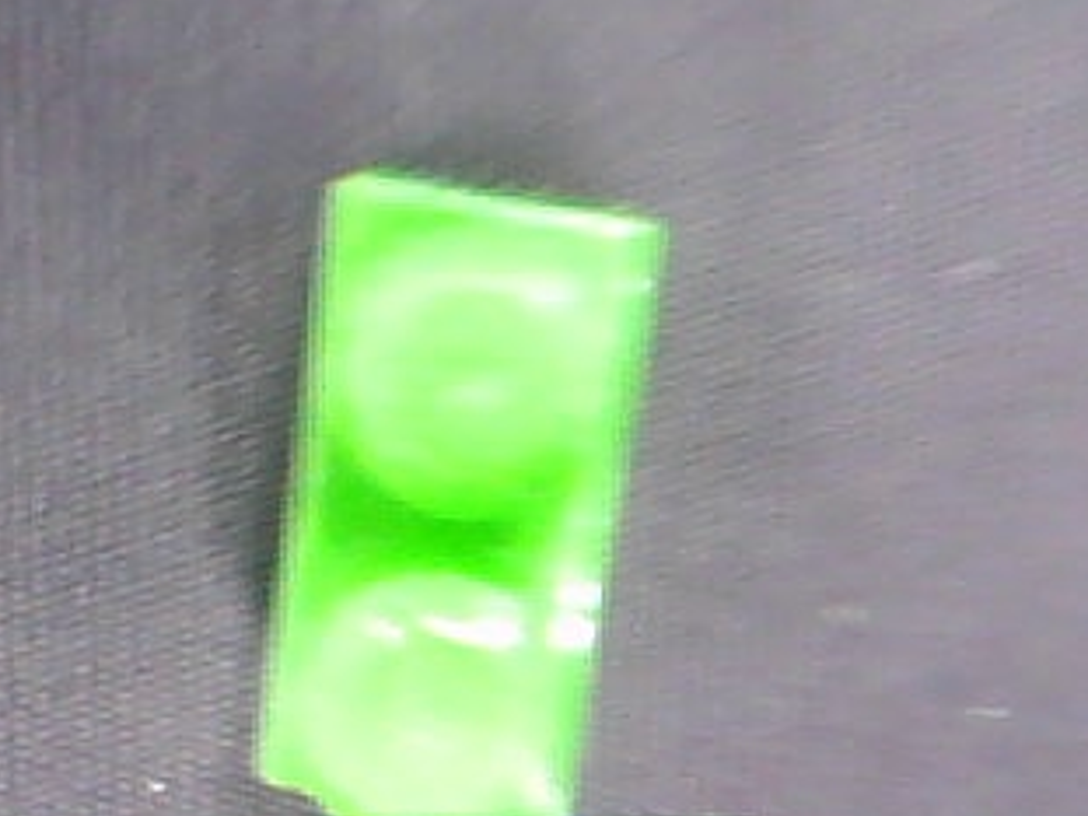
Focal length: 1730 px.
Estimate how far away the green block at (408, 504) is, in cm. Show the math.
Real size ≈ 3.0 cm
Opposite edges: (287, 487), (612, 533)
Apparent size = √((612 − 287)² + (533 − 487)²) = 328 px
Depth = focal length × real size ÷ apparent size = 1730 × 3.0 ÷ 328 = 15.8 cm
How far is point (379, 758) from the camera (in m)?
0.155
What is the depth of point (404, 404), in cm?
15.2
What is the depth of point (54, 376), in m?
0.193
